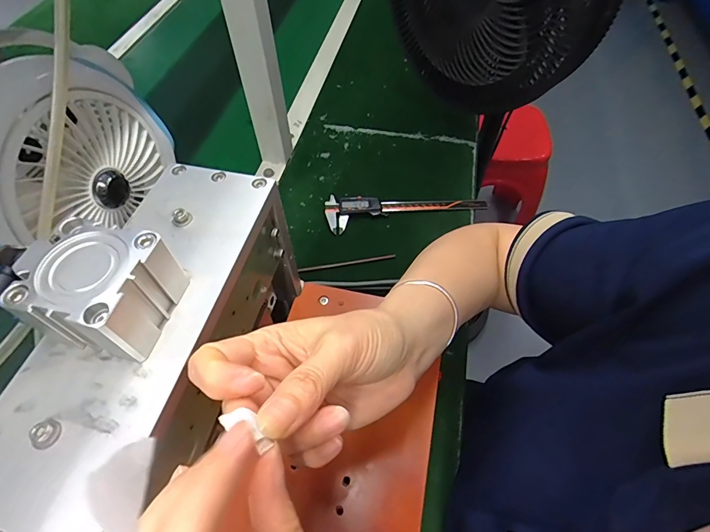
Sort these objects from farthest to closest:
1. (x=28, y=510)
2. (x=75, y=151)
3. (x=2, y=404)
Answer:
(x=75, y=151)
(x=2, y=404)
(x=28, y=510)

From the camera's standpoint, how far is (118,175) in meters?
0.416

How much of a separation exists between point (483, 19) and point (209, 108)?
1.864ft

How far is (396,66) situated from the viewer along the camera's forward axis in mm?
701

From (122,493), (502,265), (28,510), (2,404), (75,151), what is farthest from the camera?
(75,151)

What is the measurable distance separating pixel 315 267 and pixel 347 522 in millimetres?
303

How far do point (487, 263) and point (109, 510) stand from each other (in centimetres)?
30.8

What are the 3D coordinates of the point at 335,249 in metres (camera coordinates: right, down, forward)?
(-0.027, -0.022, 0.535)

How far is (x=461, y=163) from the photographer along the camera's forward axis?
0.647 meters

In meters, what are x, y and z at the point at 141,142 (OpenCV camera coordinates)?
(-0.241, -0.139, 0.450)

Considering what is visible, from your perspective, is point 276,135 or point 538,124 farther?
point 538,124

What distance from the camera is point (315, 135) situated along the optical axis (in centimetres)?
67.2

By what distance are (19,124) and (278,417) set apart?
0.366 meters

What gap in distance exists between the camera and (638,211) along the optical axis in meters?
2.172

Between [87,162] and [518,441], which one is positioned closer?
[518,441]

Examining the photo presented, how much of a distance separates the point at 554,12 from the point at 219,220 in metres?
0.490

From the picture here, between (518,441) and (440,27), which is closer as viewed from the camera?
(518,441)

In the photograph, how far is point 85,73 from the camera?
0.386 metres

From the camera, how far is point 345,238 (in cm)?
54.6

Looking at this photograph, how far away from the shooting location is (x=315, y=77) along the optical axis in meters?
0.777

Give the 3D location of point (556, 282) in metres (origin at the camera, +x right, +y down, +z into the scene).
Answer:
(0.154, 0.013, 0.303)

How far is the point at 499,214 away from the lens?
161.5cm

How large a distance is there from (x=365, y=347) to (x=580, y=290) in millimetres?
183
